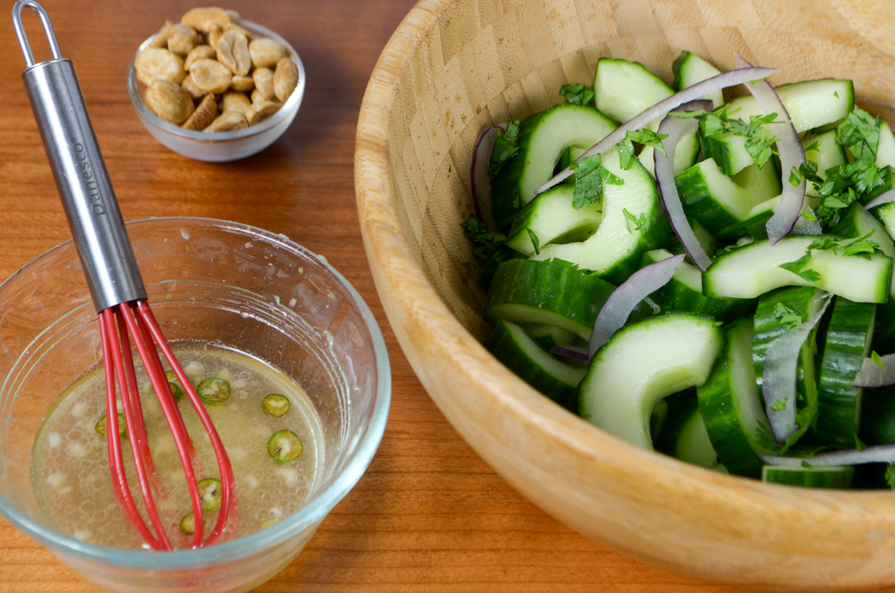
- I'd like to know the distance between the small glass bowl seen at x=218, y=139 and the cucumber slice seen at x=736, y=406.
A) 46.1 cm
B) 21.2 cm
- B) 21.2 cm
- What is the distance between pixel x=858, y=45 and pixel x=323, y=379, measured point to point?
A) 35.9 cm
B) 23.1 cm
- B) 23.1 cm
- Is the camera closer to the cucumber slice seen at x=736, y=406 than to the small glass bowl seen at x=218, y=139?
A) No
B) Yes
- B) Yes
- Does pixel x=323, y=379 or pixel x=858, y=45 sit farther from the camera?
A) pixel x=323, y=379
B) pixel x=858, y=45
- B) pixel x=858, y=45
- What is the depth value of pixel x=874, y=146?
A) 56.6 cm
B) 94.8 cm
C) 33.8 cm
D) 20.1 cm
- C) 33.8 cm
- How far from pixel x=874, y=146 is pixel x=341, y=369?
A) 4.3 cm
B) 9.2 cm
C) 2.0 cm
D) 19.6 cm
- D) 19.6 cm
